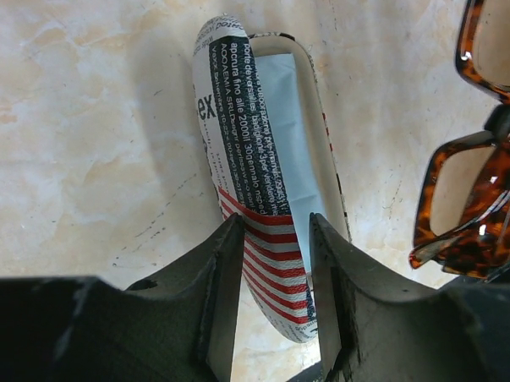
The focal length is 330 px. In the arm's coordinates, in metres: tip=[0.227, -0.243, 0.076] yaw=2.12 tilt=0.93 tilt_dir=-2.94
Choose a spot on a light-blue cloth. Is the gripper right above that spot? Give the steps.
Light-blue cloth: pixel (276, 73)
Going straight down, the gripper lands at: (276, 222)
Gap right in the picture ≈ 0.020 m
Gap up in the picture ≈ 0.080 m
Picture right, in the arm's axes = (cos(yaw), sin(yaw)) = (cos(2.12), sin(2.12)) = (-0.522, 0.853)
Picture up, in the arm's axes = (-sin(yaw), cos(yaw)) = (-0.853, -0.522)
Move = gap right × picture right + gap up × picture up = 0.020 × (-0.522, 0.853) + 0.080 × (-0.853, -0.522) = (-0.079, -0.025) m
New position = tip + move = (0.227, -0.243) + (-0.079, -0.025) = (0.148, -0.268) m
Distance to move = √((-0.079)² + (-0.025)²) = 0.083 m
Lined up (within 0.02 m)? 0.083 ≥ 0.02, so no
